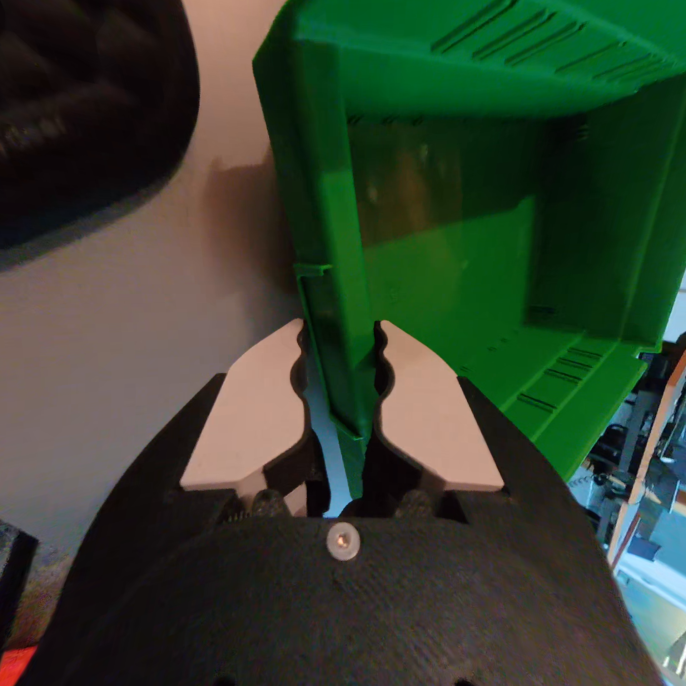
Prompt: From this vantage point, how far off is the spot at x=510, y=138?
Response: 8.1 in.

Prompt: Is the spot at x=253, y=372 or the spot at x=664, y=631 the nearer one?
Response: The spot at x=253, y=372.

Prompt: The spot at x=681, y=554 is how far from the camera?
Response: 153.3 in.

